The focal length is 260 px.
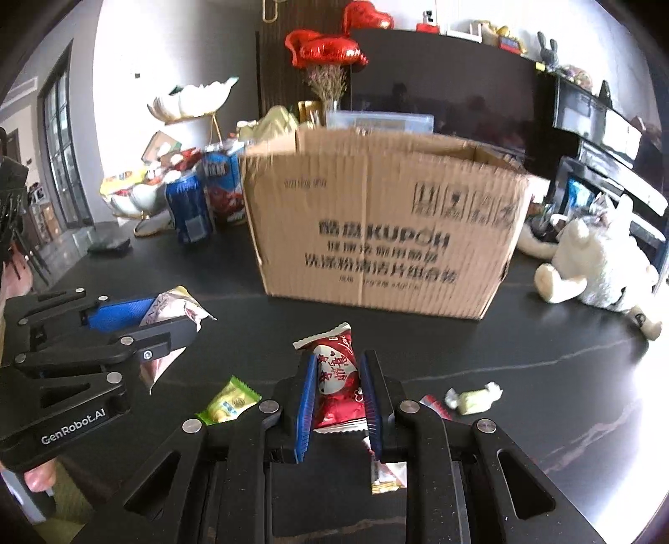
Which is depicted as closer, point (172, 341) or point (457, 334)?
point (172, 341)

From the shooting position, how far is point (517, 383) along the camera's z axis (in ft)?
0.583

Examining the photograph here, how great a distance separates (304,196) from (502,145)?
1.685 m

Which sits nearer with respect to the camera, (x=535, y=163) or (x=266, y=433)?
(x=266, y=433)

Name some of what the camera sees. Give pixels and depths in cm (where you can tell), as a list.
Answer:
- open cardboard box (376,234): 19.5 cm
- pale wrapped candy (472,397): 16.3 cm
- white plush toy (598,268)
- red candy packet (336,376): 11.4 cm
- green candy (228,401): 16.6 cm

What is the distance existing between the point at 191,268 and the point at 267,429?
12.48 inches

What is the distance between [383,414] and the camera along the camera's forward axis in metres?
0.072

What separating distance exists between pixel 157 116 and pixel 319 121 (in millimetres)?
1178

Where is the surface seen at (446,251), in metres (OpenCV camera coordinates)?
(0.086, -0.029, 0.192)

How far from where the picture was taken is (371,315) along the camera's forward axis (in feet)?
0.813

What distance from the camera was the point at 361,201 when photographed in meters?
0.180

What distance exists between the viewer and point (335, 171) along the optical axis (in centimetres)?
16.8

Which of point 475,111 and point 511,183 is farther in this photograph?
point 475,111

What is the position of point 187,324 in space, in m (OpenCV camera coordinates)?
(-0.085, 0.021, 0.126)

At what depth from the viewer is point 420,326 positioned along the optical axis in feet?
0.773

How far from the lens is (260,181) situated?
0.597 ft

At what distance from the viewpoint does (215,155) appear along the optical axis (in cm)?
32.9

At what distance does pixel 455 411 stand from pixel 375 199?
0.171 metres
